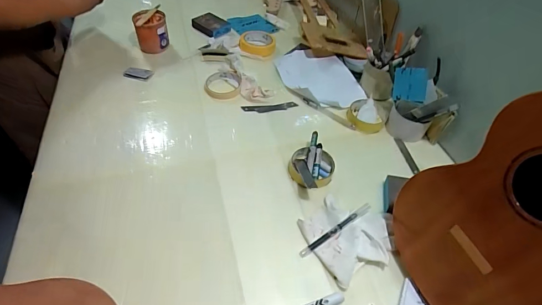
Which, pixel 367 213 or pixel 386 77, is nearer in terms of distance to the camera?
pixel 367 213

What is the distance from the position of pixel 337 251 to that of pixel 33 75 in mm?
790

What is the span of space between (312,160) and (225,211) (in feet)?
0.596

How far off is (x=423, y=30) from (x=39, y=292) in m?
0.761

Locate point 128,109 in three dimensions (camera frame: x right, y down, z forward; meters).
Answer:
(-0.323, -0.096, 0.725)

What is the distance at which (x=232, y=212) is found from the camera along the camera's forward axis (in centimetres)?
59.5

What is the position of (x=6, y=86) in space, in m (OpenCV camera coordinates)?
(-0.617, -0.155, 0.730)

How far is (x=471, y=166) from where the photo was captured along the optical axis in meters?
0.407

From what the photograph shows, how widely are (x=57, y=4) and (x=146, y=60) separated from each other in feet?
0.761

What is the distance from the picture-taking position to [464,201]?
0.417 m

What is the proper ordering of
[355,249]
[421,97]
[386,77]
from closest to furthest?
[355,249] < [421,97] < [386,77]

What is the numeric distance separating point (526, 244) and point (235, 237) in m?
0.384

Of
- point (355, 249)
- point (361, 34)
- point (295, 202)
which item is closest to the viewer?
point (355, 249)

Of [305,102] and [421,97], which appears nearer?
[421,97]

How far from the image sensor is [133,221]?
0.572 meters

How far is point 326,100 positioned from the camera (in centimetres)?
77.2

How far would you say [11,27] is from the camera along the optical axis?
65.2 centimetres

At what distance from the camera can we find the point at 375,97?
0.767 m

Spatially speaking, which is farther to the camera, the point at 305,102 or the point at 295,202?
the point at 305,102

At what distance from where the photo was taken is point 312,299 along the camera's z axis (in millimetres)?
464

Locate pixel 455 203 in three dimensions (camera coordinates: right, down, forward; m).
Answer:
(0.228, 0.062, 0.427)

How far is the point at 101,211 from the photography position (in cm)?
56.6

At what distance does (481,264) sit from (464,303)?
0.192 feet
